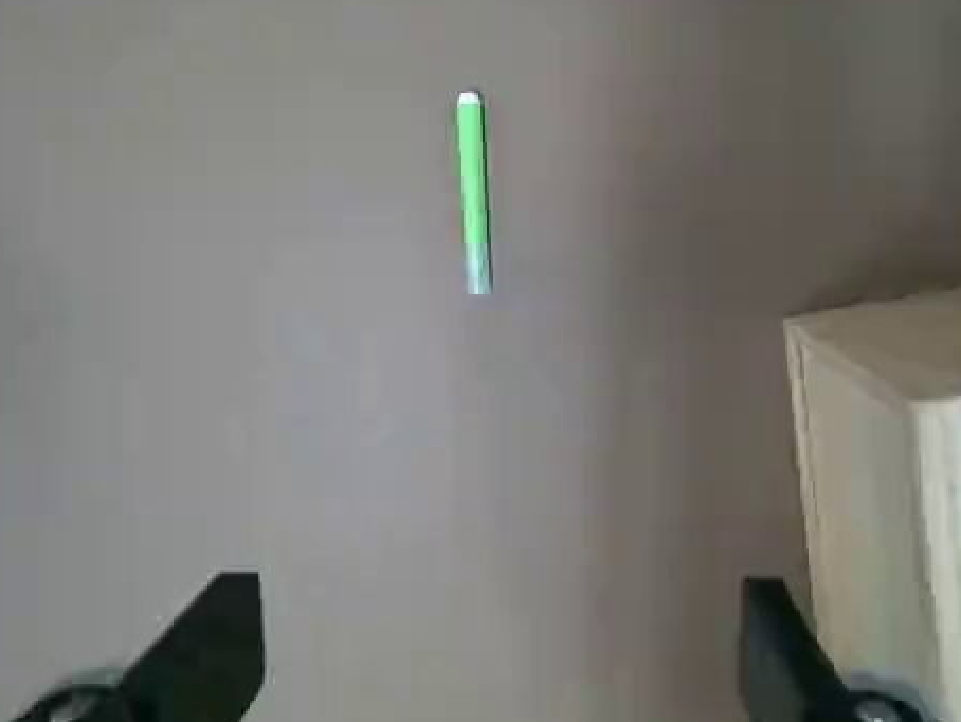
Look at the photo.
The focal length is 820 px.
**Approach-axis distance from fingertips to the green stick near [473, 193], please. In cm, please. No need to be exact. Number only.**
41

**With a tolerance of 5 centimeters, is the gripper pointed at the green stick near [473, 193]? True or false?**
False

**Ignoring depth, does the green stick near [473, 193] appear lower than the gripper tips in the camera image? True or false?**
False

